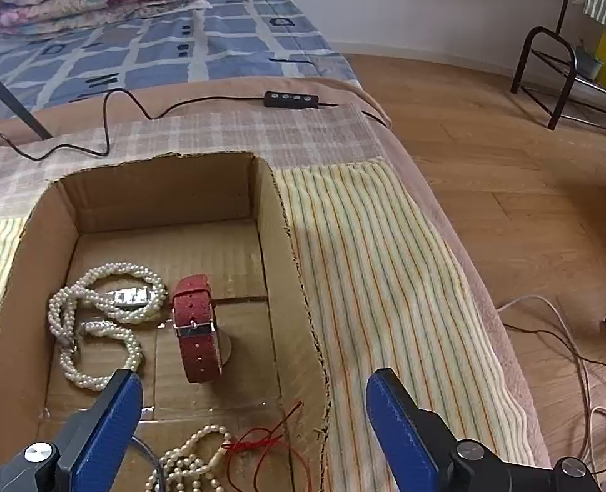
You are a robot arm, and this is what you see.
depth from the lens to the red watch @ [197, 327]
18.3 centimeters.
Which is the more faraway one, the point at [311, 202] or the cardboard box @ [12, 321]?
The point at [311, 202].
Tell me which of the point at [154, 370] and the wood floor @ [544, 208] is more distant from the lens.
The wood floor @ [544, 208].
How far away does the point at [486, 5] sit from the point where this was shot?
140.9 centimeters.
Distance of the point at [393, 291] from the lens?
27.6 centimeters.
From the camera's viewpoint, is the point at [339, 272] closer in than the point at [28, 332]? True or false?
False.
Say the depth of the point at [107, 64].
63.0 centimeters.
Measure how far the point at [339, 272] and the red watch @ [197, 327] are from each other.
13.1 centimeters.
